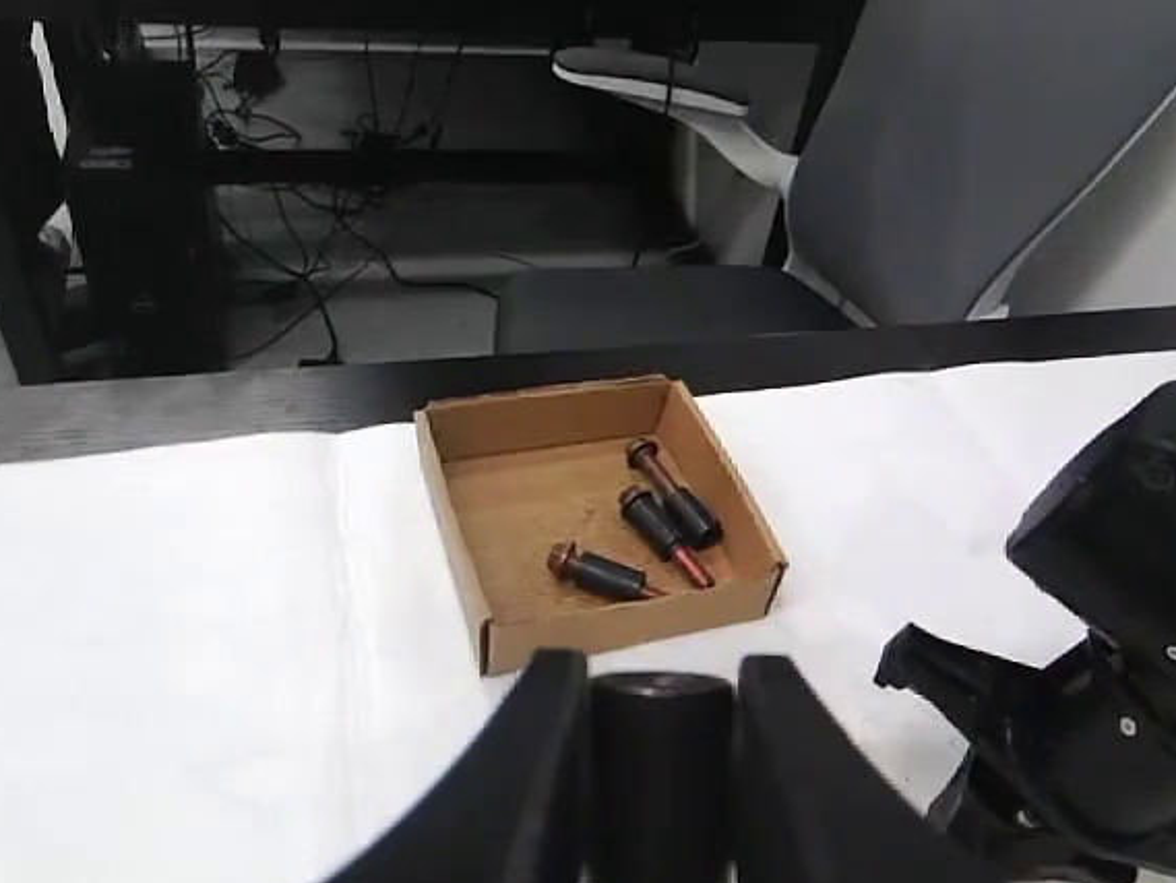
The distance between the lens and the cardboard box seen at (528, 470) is 23.0 in.
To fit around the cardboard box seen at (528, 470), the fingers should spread 6.2 in.
